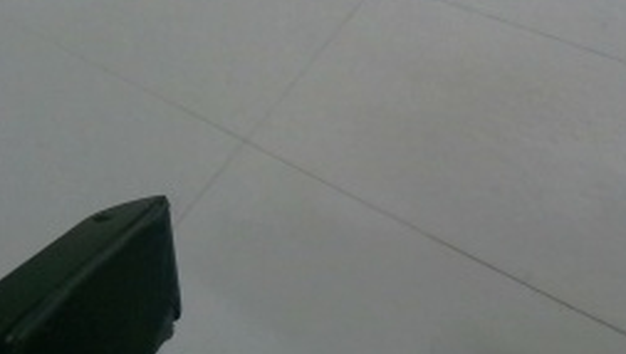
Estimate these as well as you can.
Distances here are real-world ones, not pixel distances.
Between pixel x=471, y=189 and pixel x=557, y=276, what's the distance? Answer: Straight line: 1.5 inches.
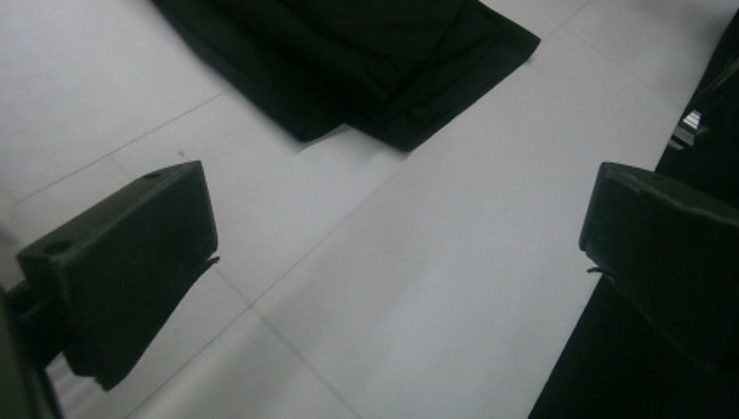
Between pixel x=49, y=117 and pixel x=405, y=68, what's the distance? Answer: Straight line: 6.5 inches.
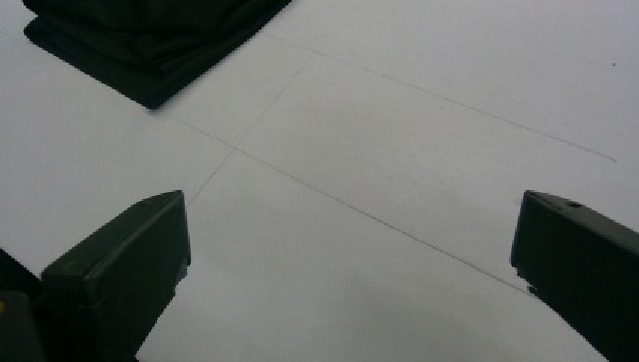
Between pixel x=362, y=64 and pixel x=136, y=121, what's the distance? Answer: Straight line: 6.0 inches.
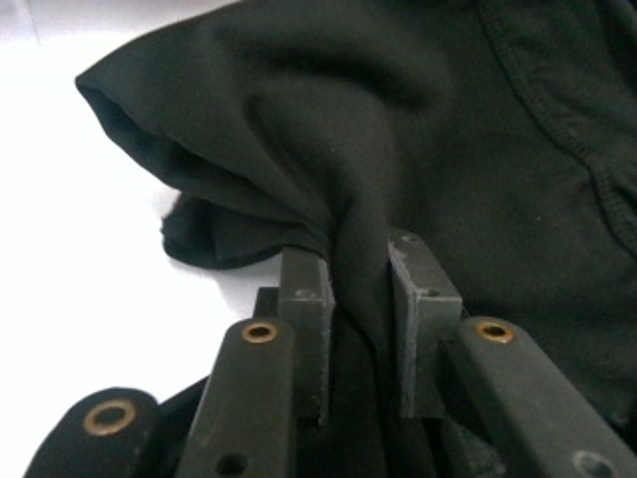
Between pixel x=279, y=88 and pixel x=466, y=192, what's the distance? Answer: Straight line: 2.1 inches.
